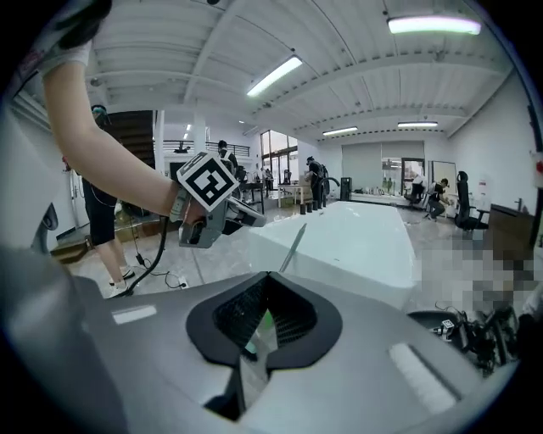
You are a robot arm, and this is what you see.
(1) Of pixel 375,117 and pixel 379,233, which sits deeper in the scene? Reply in plain English.
Solution: Measured from the camera, the farther of pixel 375,117 and pixel 379,233 is pixel 375,117.
(2) Estimate the distance between the camera and pixel 209,177. Reply in plain English.
Solution: Relative to the camera, pixel 209,177 sits at a depth of 0.17 meters.
(3) Which is nearer in depth, pixel 358,112 or pixel 347,194? Reply in plain English.
Solution: Of pixel 358,112 and pixel 347,194, nearest the camera position is pixel 358,112.
